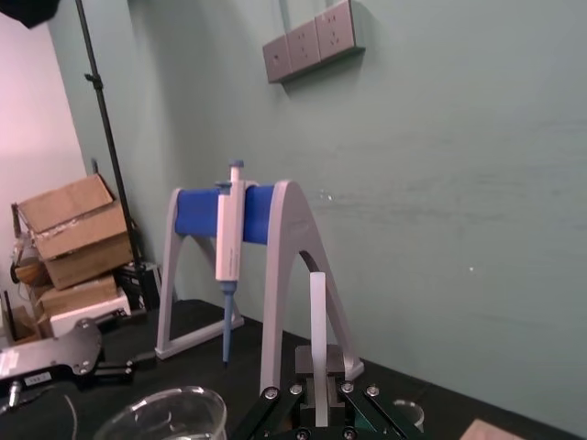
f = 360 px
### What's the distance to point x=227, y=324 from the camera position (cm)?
Maybe 43.9 cm.

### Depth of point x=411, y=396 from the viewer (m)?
Roughly 0.430 m from the viewpoint.

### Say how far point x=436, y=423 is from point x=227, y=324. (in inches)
10.1 in or so.

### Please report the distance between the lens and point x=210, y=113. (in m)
It's roughly 1.132 m from the lens.

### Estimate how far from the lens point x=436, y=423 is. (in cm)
Its depth is about 38.1 cm.

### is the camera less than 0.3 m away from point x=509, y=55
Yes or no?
no

